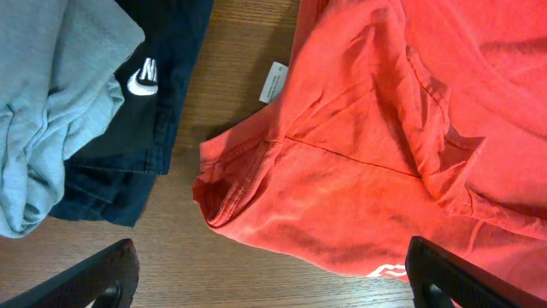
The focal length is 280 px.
To align with the gripper, the T-shirt at pixel (391, 152) must be shifted in the image frame to the left.
Horizontal move in the image needed to bring the white tag to the T-shirt at pixel (391, 152): right.
toward the T-shirt at pixel (391, 152), the camera-relative depth direction for the grey garment at pixel (69, 38): farther
The side of the image the white tag must move toward to reach the grey garment at pixel (69, 38) is the left.
Measured against the white swoosh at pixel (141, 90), the white tag falls to the right in the image.
the white tag is the destination; in depth from the camera, the grey garment at pixel (69, 38) goes farther
The answer for where the white swoosh is vertically in the image relative to the grey garment at pixel (69, 38) is down.
The vertical direction in the picture that takes the T-shirt at pixel (391, 152) to the white tag is up.
